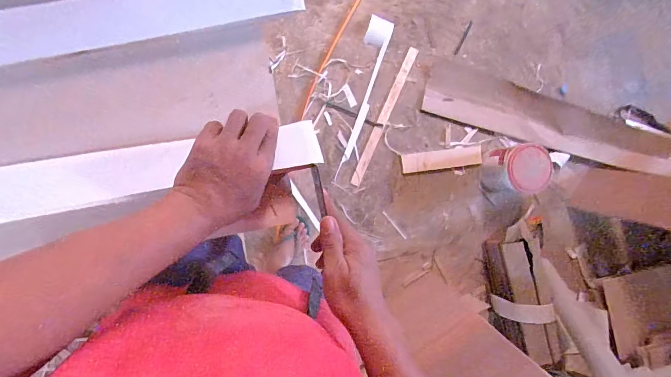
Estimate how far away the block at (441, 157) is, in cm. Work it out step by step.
Edge pixels: (401, 164), (482, 154)
Physical span ≈ 32.1 cm
Span in pixels = √((482 − 401)² + (164 − 154)²) = 82 px
Focal length ≈ 350 px
Depth = focal length × physical span ÷ span in pixels = 350 × 32.1 ÷ 82 = 137.0 cm
